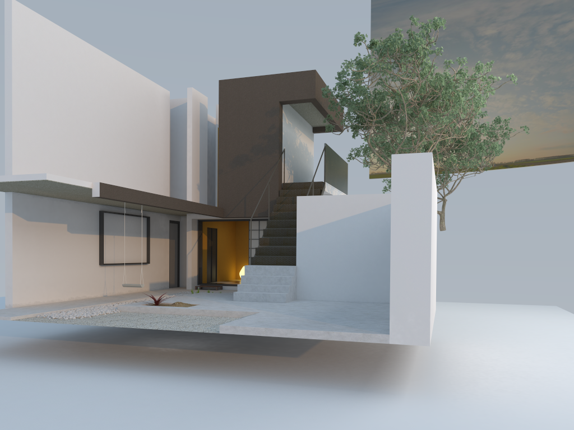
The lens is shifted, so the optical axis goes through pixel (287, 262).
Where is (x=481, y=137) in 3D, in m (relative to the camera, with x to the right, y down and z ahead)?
(8.66, -5.53, 22.01)

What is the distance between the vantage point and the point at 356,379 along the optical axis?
694 cm

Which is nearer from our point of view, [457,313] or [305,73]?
[305,73]

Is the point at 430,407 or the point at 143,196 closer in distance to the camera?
the point at 430,407

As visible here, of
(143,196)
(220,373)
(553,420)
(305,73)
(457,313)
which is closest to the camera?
(553,420)

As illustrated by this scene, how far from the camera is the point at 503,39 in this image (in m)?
21.4

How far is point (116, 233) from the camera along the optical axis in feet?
40.2

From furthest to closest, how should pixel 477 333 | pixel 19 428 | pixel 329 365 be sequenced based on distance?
pixel 477 333 > pixel 329 365 > pixel 19 428

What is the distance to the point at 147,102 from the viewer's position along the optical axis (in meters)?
13.5

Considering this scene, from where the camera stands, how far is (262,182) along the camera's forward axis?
13215 millimetres

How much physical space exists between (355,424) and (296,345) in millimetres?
4368

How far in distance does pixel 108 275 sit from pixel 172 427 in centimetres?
782

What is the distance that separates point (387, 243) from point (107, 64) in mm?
7914

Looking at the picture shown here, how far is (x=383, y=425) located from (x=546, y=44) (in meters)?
21.0

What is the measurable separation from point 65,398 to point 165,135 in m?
10.0

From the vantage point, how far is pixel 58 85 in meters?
10.4

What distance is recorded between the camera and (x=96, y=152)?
37.8 feet

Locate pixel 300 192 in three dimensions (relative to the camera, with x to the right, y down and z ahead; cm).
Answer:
(34, -181, 1292)

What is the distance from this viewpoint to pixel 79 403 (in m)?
5.73

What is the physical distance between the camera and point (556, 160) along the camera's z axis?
20152mm

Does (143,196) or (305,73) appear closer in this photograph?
(143,196)

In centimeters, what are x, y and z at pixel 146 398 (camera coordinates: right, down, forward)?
(-169, 165, 594)

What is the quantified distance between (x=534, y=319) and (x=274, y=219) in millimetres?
7580
